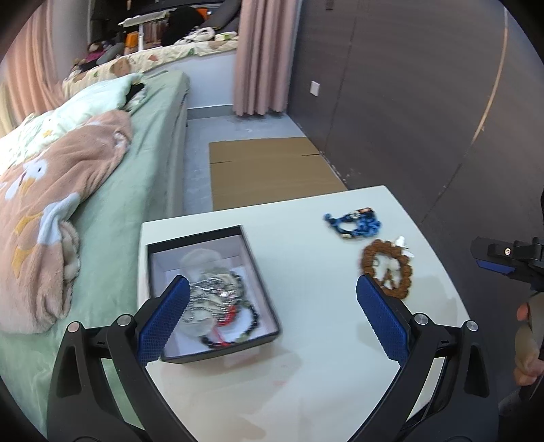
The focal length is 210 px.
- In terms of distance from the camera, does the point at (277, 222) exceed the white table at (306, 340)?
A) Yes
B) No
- A
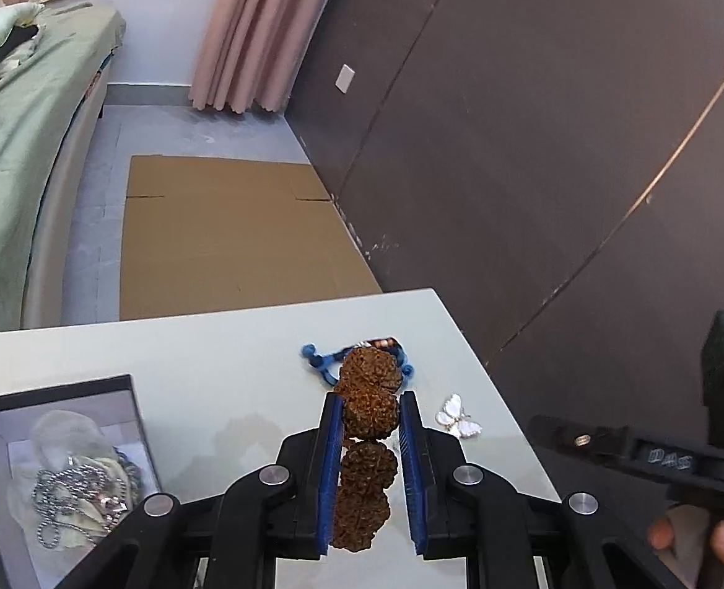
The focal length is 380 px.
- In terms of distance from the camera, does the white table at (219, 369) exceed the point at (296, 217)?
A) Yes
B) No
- B
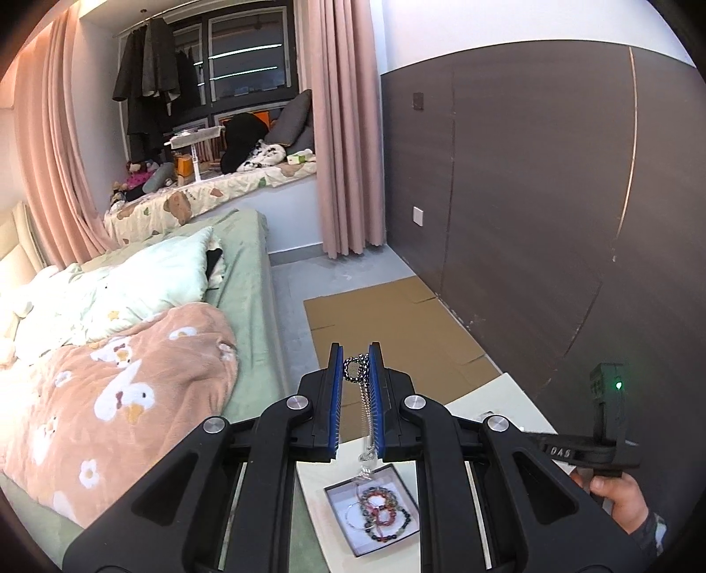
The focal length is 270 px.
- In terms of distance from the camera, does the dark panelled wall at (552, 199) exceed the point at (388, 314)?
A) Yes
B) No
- B
